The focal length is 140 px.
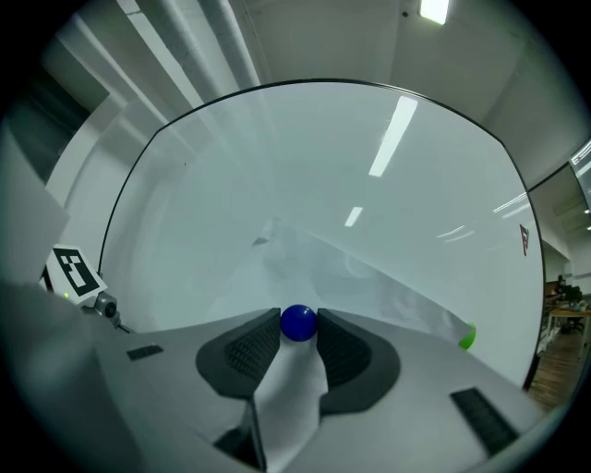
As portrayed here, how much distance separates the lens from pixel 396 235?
110 mm

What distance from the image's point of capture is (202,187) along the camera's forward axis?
0.530 ft

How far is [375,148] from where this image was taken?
13.7 cm

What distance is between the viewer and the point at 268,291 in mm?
115

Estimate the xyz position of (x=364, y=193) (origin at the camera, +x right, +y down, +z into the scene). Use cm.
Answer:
(6.5, -4.4, 12.5)

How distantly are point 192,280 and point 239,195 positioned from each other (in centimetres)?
10.9

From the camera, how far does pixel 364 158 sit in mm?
135

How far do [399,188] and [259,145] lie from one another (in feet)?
0.579

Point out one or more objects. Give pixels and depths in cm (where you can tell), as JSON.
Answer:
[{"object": "blue magnet", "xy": [298, 321], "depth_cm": 10.6}, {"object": "green magnet", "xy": [467, 337]}]

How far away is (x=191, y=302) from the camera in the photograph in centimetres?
12.3

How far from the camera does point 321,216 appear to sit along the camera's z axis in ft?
0.410

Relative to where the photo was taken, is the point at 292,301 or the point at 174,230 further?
the point at 174,230

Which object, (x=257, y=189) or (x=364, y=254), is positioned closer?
(x=364, y=254)

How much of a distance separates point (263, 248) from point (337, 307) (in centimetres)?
8.4

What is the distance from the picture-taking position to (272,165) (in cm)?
15.0

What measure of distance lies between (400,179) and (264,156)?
158 millimetres

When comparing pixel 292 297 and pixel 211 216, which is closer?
pixel 292 297

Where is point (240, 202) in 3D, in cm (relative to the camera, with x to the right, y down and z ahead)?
(-6.2, -3.9, 14.3)
